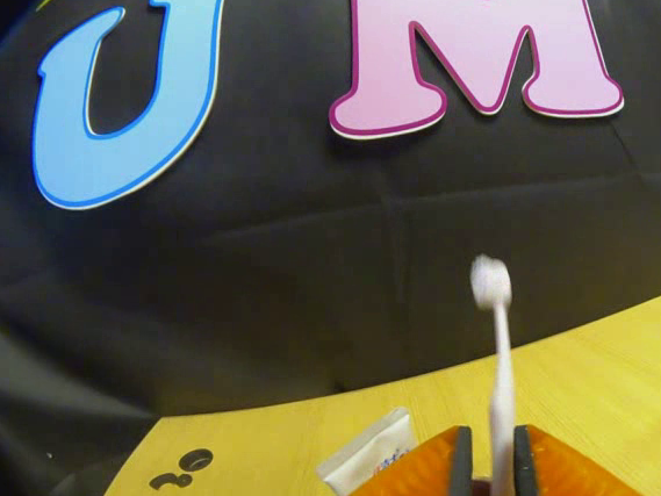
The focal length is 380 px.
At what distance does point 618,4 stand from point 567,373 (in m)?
0.57

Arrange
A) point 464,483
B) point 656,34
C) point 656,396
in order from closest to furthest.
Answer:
point 464,483 < point 656,396 < point 656,34

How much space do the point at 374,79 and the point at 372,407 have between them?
407 mm

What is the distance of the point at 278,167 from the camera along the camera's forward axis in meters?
0.37

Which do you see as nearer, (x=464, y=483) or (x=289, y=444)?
(x=464, y=483)

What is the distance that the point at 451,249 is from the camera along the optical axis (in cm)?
39.0

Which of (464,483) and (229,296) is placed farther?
(229,296)

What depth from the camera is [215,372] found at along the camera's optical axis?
453 mm

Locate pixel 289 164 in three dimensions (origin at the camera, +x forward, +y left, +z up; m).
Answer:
(0.372, 0.046, 0.093)

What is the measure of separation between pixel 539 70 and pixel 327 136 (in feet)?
0.81

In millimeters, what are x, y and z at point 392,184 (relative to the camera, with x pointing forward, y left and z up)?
(373, -61, 74)

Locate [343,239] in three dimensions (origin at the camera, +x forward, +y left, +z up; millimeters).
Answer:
(393, -13, 9)

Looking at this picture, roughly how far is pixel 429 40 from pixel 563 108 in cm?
17.9

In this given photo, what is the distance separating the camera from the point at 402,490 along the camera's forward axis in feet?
0.28

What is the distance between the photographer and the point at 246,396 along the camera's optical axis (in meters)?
0.47

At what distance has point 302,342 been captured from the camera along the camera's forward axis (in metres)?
0.43

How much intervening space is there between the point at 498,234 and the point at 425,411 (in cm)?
24.2

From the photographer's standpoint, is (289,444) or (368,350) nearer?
(289,444)

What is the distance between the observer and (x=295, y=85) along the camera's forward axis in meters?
0.35

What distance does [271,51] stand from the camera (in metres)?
0.34

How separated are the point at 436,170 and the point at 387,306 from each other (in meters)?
0.18

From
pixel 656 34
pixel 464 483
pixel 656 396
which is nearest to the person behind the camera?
pixel 464 483

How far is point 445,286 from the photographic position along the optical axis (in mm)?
406
